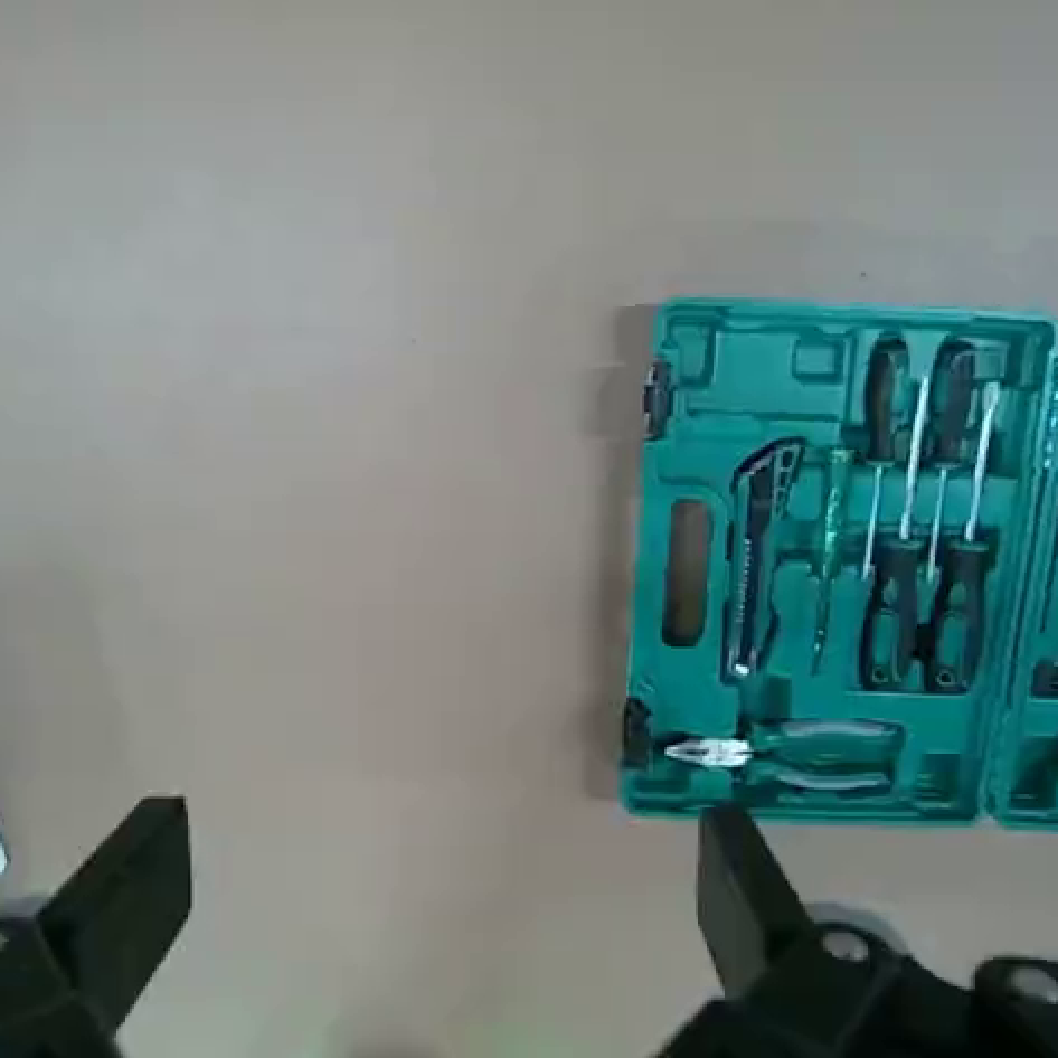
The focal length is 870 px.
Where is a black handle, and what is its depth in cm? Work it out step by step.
Pixel: (891, 616)
Edge pixels: (883, 687), (902, 539)
Size in pixels = √((902 − 883)² + (687 − 539)²) = 149 px
Real size ≈ 10.4 cm
Depth = focal length × real size / size in pixels = 870 × 10.4 / 149 = 60.7 cm
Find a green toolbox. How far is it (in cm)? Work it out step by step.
Pixel: (922, 544)
Edge pixels: (913, 821), (933, 309)
Size in pixels = √((933 − 913)² + (821 − 309)²) = 512 px
Real size ≈ 35.2 cm
Depth = focal length × real size / size in pixels = 870 × 35.2 / 512 = 59.8 cm
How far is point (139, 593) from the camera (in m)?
0.61
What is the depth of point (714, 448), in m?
0.57
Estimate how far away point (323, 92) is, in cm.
54.5
